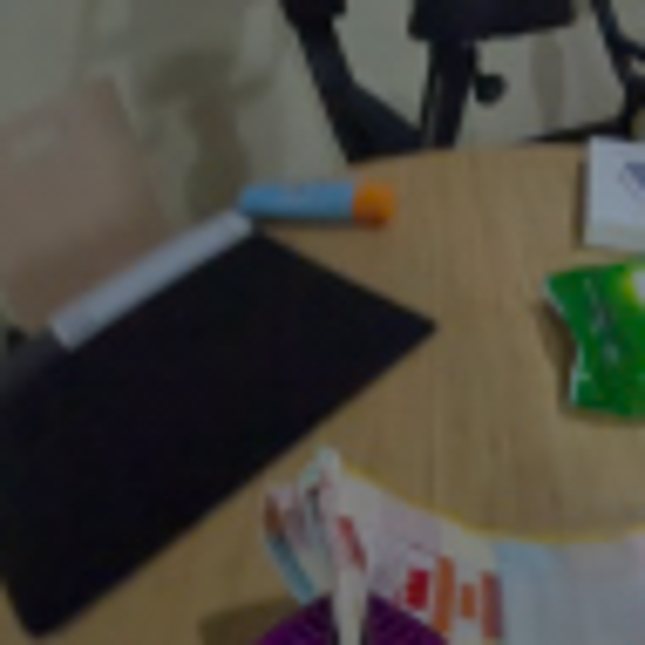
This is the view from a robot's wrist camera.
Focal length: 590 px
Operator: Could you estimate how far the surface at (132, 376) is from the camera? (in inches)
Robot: 16 inches
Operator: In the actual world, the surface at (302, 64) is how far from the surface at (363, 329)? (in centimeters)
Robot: 171 centimeters
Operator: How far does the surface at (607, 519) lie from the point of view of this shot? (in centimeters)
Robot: 27 centimeters
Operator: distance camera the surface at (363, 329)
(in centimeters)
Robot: 41 centimeters
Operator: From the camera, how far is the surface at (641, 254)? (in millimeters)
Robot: 437 millimeters
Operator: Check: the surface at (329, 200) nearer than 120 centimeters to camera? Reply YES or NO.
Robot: YES
